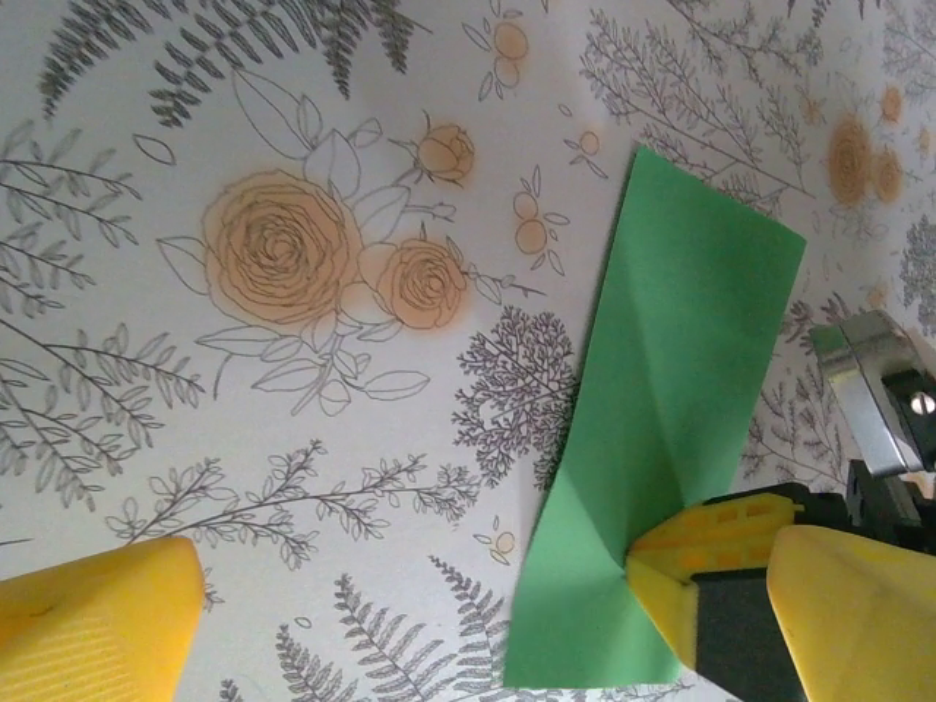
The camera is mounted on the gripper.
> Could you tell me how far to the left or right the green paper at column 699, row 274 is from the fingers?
About 9.1 cm to the right.
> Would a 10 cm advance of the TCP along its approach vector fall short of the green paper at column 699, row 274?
yes
